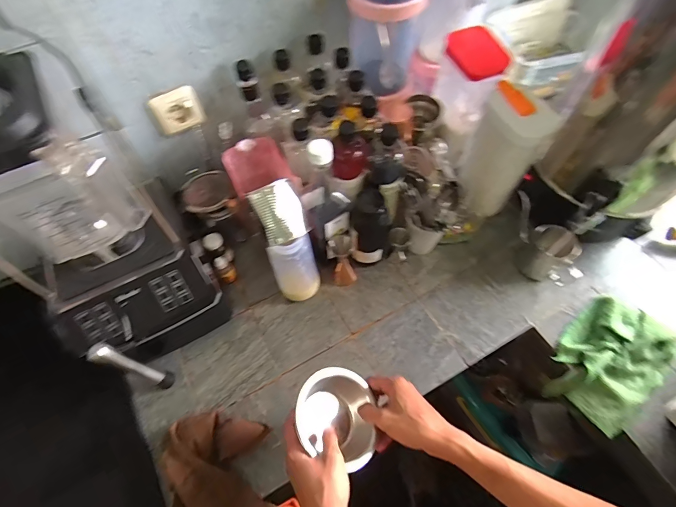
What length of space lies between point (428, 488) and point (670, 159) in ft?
4.122

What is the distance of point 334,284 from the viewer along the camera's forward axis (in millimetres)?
731

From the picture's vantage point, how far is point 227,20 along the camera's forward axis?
58.5 centimetres

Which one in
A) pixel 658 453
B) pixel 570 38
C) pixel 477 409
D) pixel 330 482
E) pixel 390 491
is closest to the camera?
pixel 330 482

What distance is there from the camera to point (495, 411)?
3.699ft

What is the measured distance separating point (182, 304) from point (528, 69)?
942 mm

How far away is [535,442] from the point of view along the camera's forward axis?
98.4 centimetres

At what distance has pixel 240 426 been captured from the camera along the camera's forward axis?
1.845 feet

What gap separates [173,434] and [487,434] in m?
0.979

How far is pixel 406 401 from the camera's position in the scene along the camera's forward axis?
0.478 m

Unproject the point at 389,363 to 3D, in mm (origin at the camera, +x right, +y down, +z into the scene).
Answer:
(92, 201, 660)

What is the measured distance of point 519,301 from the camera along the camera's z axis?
713mm

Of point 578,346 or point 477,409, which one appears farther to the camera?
point 477,409

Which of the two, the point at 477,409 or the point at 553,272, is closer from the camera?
the point at 553,272

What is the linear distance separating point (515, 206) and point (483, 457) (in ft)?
1.785

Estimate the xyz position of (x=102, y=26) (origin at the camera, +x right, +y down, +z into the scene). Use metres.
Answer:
(-0.335, -0.323, 0.505)

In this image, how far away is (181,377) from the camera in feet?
2.122

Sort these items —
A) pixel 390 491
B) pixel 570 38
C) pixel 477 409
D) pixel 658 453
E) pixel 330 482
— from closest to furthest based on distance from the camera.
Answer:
pixel 330 482 < pixel 658 453 < pixel 570 38 < pixel 477 409 < pixel 390 491

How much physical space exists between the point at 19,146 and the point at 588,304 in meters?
0.885

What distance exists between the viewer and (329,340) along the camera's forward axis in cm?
68.0

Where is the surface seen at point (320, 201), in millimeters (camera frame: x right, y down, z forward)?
(-30, -86, 599)

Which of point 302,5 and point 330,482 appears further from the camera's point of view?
point 302,5

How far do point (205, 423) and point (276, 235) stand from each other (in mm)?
326
